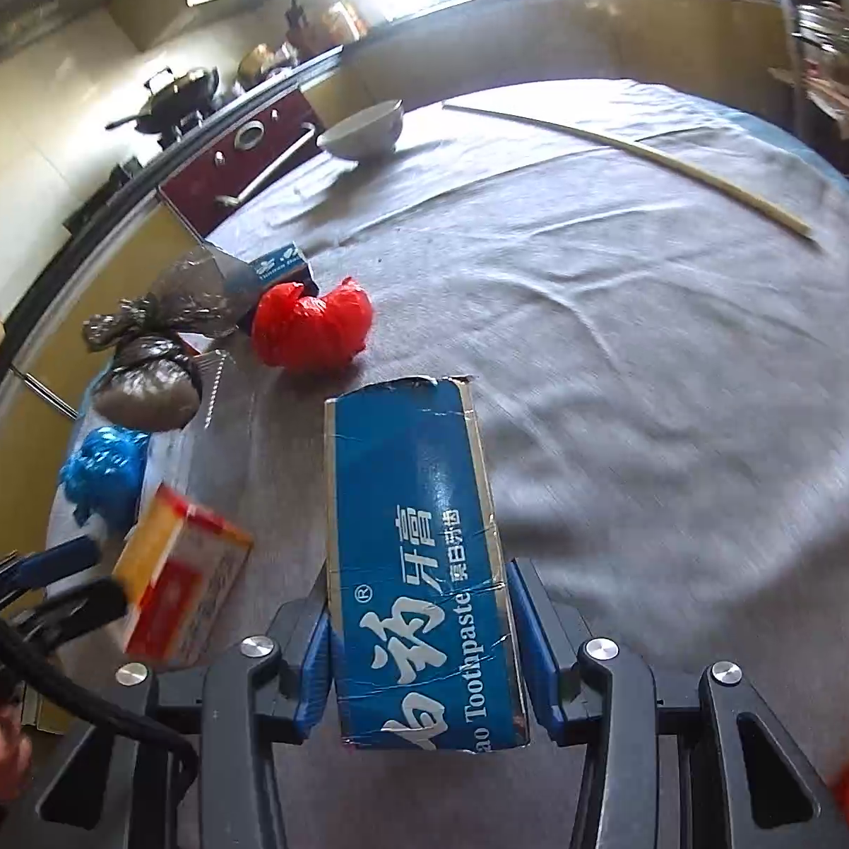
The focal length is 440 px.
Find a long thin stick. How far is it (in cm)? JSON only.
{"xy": [631, 147], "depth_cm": 26.0}
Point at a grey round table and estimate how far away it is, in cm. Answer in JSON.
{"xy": [700, 377], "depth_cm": 15.5}
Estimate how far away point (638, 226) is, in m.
0.21
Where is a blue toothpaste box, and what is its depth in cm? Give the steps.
Location: (417, 561)
Endpoints: (327, 582), (505, 556)
Size in pixels = √((505 - 327)² + (582 - 556)²) = 180 px
Actual size ≈ 4.1 cm
Distance from the camera = focal length · actual size / size in pixels = 440 · 4.1 / 180 = 10.0 cm
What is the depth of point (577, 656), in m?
0.07
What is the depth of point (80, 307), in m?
0.51
